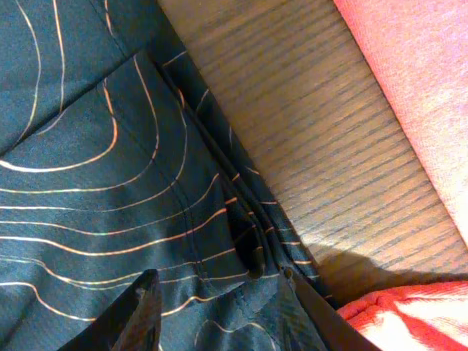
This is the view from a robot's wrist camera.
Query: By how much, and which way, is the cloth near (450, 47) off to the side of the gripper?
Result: 7.5 cm right
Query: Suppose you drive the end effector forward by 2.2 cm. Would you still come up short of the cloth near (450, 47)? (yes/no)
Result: yes
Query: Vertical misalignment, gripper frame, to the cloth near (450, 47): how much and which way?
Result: 6.6 cm up
